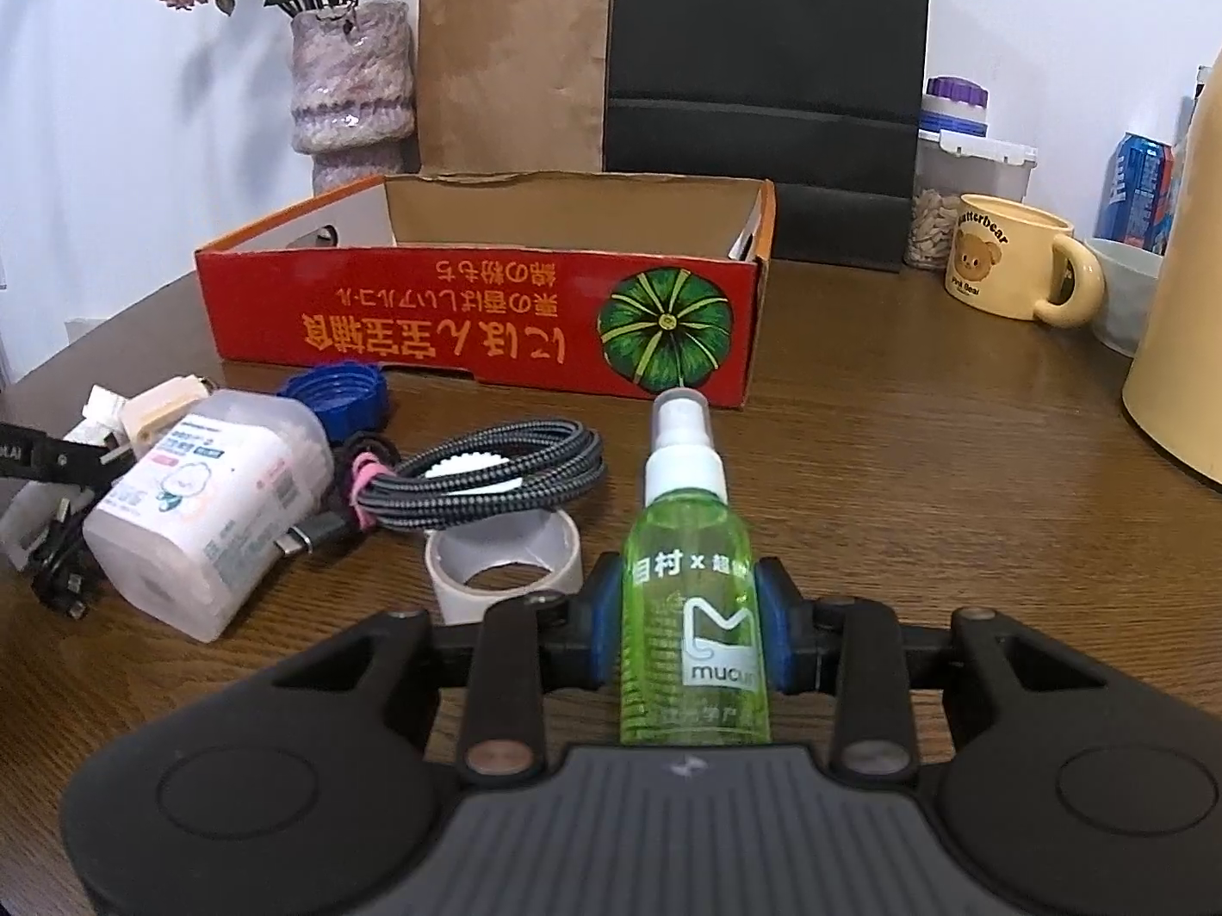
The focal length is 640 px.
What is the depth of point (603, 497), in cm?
23.4
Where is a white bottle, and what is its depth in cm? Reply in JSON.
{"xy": [183, 536], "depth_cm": 13.9}
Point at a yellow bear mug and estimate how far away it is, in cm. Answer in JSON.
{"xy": [1012, 256], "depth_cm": 41.5}
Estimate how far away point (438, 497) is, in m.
0.169
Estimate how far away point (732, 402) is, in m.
0.292
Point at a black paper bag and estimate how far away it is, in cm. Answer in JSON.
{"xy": [767, 32], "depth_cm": 43.6}
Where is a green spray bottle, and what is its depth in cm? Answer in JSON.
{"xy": [691, 618], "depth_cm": 11.6}
